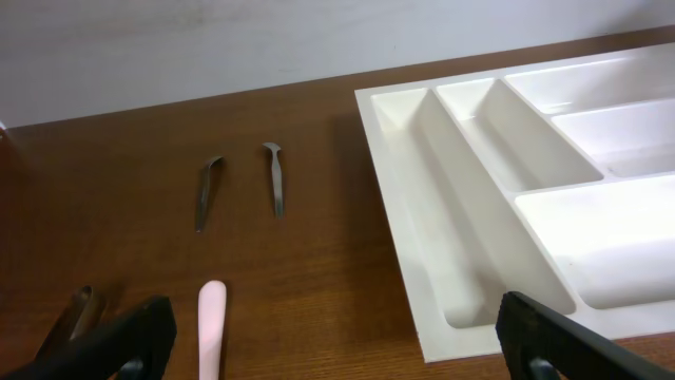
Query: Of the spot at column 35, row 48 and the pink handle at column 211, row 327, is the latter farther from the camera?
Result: No.
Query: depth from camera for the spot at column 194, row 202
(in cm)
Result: 37.5cm.
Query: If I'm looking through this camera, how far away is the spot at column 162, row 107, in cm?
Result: 57.8cm.
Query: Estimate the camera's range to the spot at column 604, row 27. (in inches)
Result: 22.8in.
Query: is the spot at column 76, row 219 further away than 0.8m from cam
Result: No.
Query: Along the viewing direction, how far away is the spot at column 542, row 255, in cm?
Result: 21.3cm.
